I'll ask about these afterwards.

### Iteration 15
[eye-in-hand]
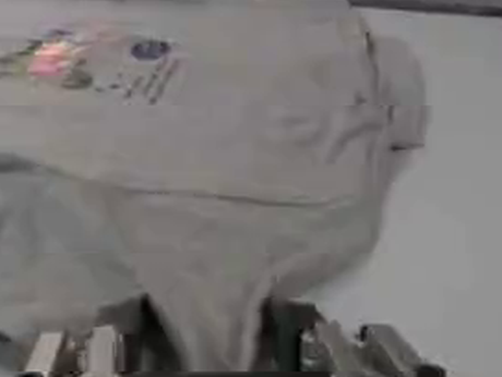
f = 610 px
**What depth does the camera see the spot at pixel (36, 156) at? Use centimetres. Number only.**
32.6

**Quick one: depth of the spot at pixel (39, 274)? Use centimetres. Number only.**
23.5

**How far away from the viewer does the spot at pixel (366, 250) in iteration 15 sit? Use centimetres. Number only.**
27.4


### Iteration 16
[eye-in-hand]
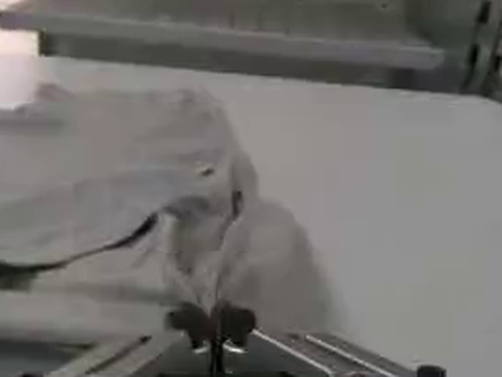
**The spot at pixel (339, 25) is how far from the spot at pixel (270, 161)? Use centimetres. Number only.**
93.1

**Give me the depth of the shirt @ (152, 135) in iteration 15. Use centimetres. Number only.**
35.9

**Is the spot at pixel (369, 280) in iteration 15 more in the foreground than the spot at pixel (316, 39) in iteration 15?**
Yes.


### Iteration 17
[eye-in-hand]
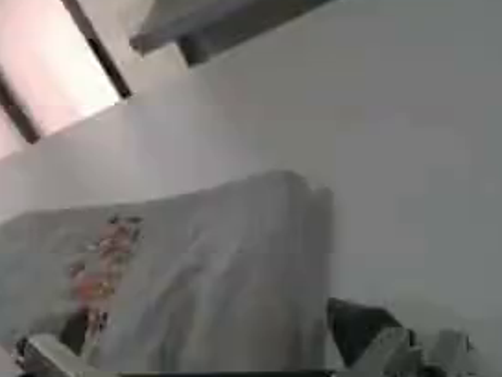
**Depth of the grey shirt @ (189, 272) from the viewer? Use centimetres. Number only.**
29.4

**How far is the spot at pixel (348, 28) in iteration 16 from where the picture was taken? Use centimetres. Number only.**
132.2

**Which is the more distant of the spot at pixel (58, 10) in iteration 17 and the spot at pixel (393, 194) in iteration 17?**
spot at pixel (58, 10) in iteration 17

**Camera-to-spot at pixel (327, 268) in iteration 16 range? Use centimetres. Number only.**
36.2

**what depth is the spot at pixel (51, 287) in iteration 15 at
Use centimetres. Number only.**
22.8

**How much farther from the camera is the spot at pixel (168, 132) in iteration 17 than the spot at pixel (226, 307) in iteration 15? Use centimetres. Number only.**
24.4

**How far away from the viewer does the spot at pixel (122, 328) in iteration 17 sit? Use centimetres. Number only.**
27.9

